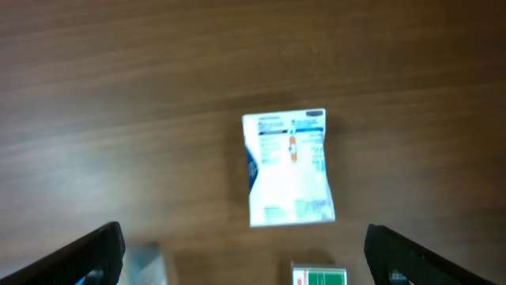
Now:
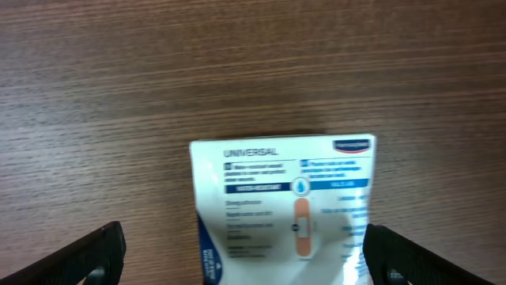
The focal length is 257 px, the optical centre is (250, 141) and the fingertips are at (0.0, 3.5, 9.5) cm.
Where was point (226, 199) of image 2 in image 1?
[259, 138]
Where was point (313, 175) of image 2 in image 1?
[297, 126]
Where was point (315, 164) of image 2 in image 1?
[298, 121]
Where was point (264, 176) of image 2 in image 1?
[275, 127]
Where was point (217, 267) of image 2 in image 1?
[256, 169]
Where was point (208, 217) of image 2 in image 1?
[251, 146]
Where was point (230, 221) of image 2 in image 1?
[261, 147]
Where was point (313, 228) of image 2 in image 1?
[298, 149]
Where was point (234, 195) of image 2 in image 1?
[262, 136]
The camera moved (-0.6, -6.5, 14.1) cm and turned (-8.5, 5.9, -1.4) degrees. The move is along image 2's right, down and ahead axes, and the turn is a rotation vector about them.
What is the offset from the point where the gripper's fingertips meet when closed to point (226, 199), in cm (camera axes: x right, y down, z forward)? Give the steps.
In image 1: (259, 138)
Lens distortion: small
With the camera's turn undone = (259, 138) rotated by (8.5, -5.9, 1.4) degrees = (233, 99)
Parallax in y = 99 - 199 = -100 px
Pixels from centre = 99 - 141 = -42 px
Depth = (focal length * move down - pixels from centre * move ahead) / parallax = (257 * (-6.5) - (-42) * 14.1) / (-100) = (-1670.5 - (-592.2)) / (-100) = -1078.3 / (-100) = 10.8 cm
Right of the camera = (x - centre x) * depth / focal length = (226 - 250) * 10.8 / 257 = -1.0 cm
Down from the camera = (y - centre y) * depth / focal length = (199 - 141) * 10.8 / 257 = 2.4 cm
From the fingertips = (right, down, depth) - fingertips = (-1.0, 2.4, 10.8) - (0.0, 3.5, 9.5) = (-1.0, -1.1, 1.3) cm
Is that point where the fingertips would close? no
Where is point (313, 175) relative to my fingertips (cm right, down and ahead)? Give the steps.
In image 1: (297, 126)
Lens distortion: small
With the camera's turn undone = (297, 126) rotated by (8.5, -5.9, 1.4) degrees = (271, 88)
Parallax in y = 88 - 175 = -87 px
Pixels from centre = 88 - 141 = -53 px
Depth = (focal length * move down - pixels from centre * move ahead) / parallax = (257 * (-6.5) - (-53) * 14.1) / (-87) = (-1670.5 - (-747.3)) / (-87) = -923.2 / (-87) = 10.6 cm
Right of the camera = (x - centre x) * depth / focal length = (313 - 250) * 10.6 / 257 = 2.6 cm
Down from the camera = (y - centre y) * depth / focal length = (175 - 141) * 10.6 / 257 = 1.4 cm
From the fingertips = (right, down, depth) - fingertips = (2.6, 1.4, 10.6) - (0.0, 3.5, 9.5) = (2.6, -2.1, 1.1) cm
Is that point where the fingertips would close? no
